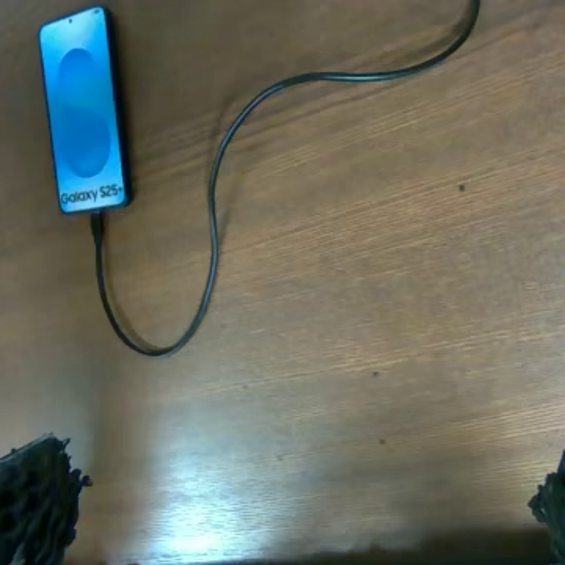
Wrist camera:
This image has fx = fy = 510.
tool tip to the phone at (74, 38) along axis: 38.3 cm.
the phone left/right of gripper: Left.
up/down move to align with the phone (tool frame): 8.0 cm up.
